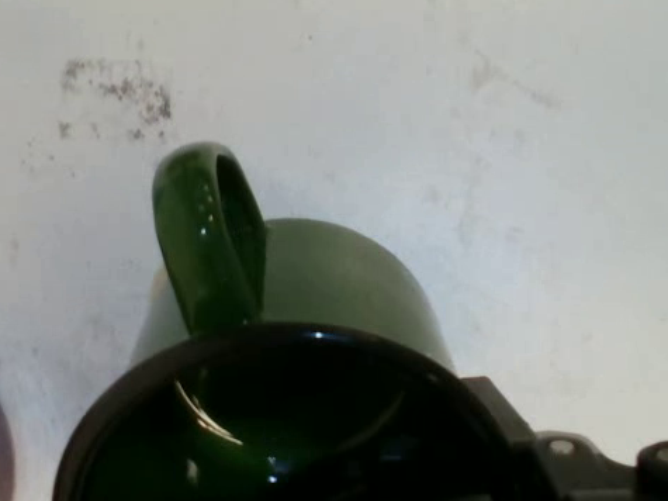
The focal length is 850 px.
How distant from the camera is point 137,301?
0.264m

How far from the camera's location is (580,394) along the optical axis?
266mm

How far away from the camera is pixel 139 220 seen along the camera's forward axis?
0.878 feet

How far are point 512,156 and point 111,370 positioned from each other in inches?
5.64

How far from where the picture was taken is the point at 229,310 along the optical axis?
137 millimetres

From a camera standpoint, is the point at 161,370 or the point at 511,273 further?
the point at 511,273

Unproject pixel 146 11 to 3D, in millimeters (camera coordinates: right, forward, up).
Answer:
(-60, 276, 76)

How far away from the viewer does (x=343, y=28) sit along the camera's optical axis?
278mm

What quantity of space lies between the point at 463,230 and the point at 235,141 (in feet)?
0.255

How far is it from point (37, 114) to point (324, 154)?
0.092 meters

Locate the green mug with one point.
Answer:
[325,280]

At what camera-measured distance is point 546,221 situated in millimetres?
272

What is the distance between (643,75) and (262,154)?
0.125 m

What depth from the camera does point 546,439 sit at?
0.145m

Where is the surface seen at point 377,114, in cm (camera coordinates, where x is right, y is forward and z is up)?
(1.4, 27.5, 4.4)

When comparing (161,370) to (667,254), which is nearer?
(161,370)

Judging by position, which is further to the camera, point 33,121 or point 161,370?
point 33,121

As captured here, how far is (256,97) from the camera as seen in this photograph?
0.274 m
